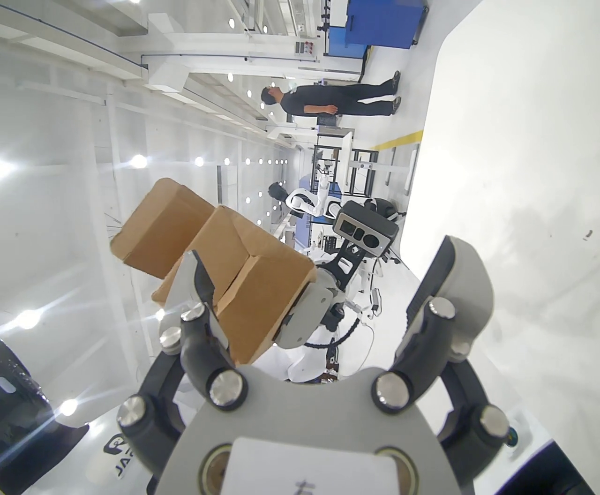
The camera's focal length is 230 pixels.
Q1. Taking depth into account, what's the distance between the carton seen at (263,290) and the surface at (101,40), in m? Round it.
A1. 5.50 m.

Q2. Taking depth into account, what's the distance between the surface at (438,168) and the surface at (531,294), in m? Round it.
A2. 0.36 m.

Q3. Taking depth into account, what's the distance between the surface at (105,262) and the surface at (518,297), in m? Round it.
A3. 5.18 m.

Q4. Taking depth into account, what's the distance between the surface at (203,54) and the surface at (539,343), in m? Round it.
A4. 5.59 m.

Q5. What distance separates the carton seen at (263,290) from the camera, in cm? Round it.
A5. 15 cm.

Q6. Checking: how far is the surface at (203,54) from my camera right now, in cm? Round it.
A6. 398 cm.

